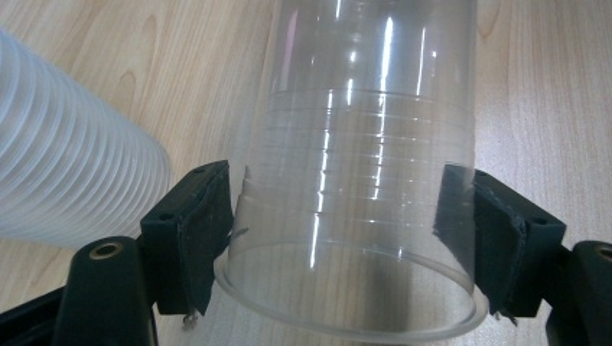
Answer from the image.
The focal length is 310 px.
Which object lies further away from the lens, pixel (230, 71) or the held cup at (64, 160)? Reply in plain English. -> Out of pixel (230, 71) and the held cup at (64, 160), the one further from the camera is pixel (230, 71).
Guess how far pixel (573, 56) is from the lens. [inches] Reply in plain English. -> The range from the camera to pixel (573, 56) is 6.2 inches.
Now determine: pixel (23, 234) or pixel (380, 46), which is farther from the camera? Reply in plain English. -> Comparing pixel (380, 46) and pixel (23, 234), the more distant object is pixel (23, 234).
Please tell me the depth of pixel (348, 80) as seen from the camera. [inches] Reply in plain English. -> Pixel (348, 80) is at a depth of 2.8 inches.
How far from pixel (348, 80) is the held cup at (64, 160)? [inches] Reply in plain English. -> The segment joining the held cup at (64, 160) and pixel (348, 80) has a length of 4.3 inches.
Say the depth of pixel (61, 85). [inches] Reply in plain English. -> The camera is separated from pixel (61, 85) by 4.6 inches.
